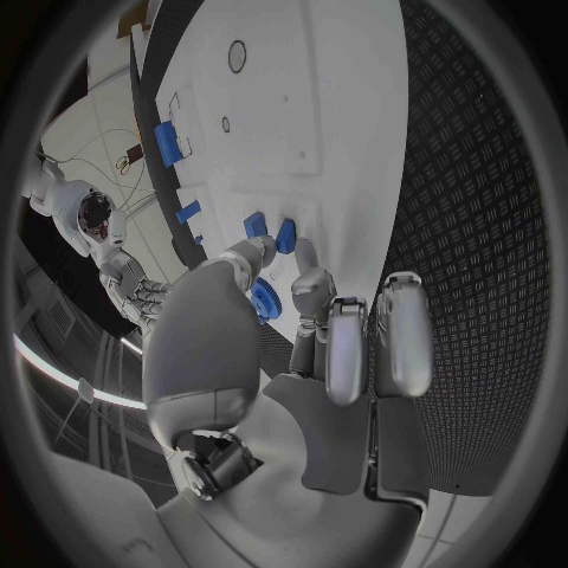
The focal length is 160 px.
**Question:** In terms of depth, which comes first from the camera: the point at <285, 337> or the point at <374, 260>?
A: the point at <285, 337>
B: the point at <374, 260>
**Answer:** B

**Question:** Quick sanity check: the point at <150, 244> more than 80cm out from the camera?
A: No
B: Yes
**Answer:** B

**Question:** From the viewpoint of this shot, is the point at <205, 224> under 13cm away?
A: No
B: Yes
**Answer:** A

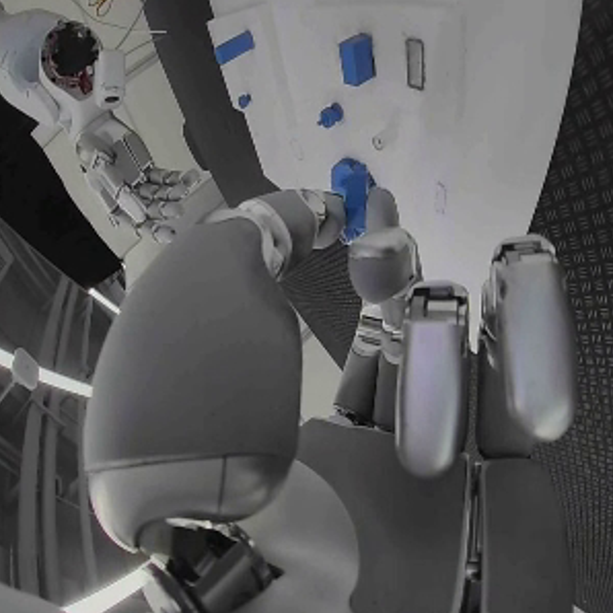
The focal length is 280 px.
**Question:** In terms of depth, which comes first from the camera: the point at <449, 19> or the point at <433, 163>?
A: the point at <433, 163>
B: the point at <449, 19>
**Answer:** B

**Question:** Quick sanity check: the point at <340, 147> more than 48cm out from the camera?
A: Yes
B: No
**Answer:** B

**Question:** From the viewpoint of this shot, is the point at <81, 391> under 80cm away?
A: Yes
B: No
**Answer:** B

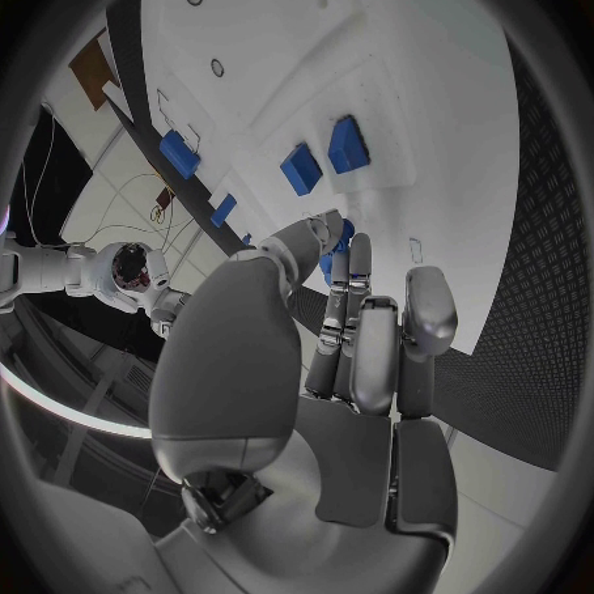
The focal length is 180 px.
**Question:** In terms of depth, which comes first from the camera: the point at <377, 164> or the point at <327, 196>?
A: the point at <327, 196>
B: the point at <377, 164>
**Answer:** B

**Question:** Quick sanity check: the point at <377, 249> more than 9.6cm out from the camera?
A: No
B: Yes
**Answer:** B

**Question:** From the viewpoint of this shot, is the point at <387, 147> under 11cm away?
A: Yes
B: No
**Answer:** A

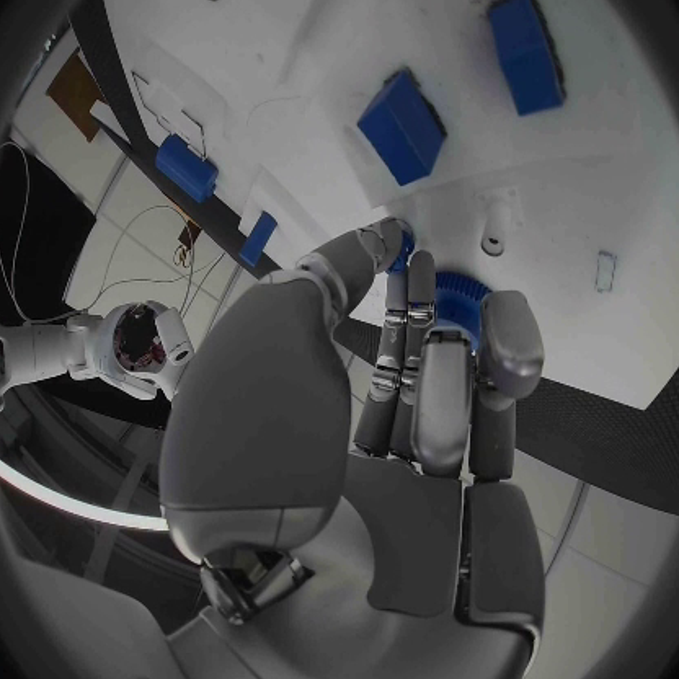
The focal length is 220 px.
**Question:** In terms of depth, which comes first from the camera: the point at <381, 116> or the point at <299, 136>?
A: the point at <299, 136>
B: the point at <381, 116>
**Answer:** B

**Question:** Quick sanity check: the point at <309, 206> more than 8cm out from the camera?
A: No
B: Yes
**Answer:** B

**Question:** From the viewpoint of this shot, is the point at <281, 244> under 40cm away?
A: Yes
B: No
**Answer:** A

